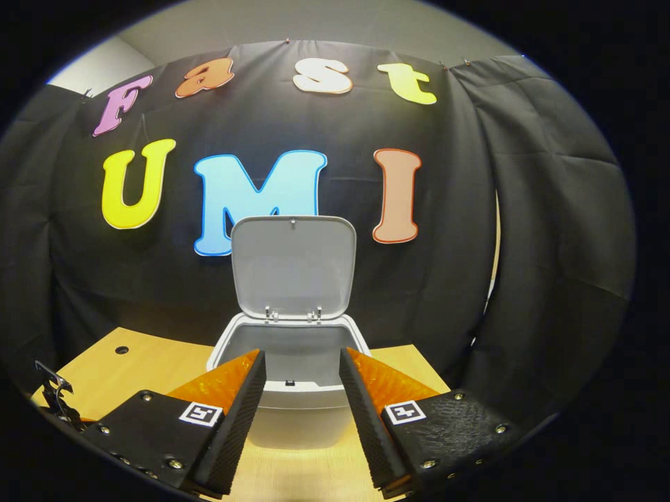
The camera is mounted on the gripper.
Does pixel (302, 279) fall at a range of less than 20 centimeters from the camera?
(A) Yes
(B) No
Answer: B
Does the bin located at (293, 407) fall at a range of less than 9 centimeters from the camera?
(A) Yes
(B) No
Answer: B
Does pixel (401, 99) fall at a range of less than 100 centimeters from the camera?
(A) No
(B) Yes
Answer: B
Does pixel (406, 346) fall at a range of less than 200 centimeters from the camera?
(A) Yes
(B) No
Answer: A
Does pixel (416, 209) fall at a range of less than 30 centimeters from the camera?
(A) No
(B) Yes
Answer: A
